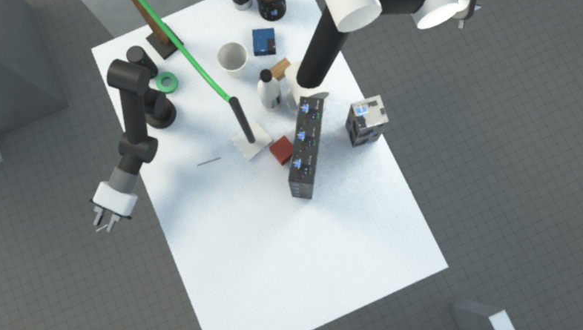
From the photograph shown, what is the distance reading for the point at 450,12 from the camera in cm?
103.0

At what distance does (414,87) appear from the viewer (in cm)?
231.1

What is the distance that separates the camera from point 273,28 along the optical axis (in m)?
1.492

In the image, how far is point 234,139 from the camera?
1.455 metres

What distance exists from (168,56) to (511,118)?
155.1 cm

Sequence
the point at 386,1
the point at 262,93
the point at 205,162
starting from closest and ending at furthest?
the point at 386,1
the point at 262,93
the point at 205,162

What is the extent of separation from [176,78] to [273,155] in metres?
0.373

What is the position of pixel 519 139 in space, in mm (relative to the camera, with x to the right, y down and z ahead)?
(1010, -112, 2252)

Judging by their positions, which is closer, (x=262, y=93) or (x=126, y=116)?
(x=126, y=116)

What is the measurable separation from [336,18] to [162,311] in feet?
5.428

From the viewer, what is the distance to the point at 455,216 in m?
2.199

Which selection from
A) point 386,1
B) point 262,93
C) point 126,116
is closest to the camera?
point 386,1

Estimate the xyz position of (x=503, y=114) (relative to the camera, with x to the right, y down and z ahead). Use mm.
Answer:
(948, -226, 2275)

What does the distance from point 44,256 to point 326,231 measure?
57.20 inches

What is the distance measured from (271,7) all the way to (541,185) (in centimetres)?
148.1

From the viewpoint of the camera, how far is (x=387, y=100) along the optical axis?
90.70 inches

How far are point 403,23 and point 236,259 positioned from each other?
4.903 feet

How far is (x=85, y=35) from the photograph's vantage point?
94.88 inches

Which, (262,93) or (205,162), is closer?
(262,93)

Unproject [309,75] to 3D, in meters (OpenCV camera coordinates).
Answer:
(0.043, -0.214, 1.209)

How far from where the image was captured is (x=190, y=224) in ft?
4.689

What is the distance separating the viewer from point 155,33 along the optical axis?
56.82 inches
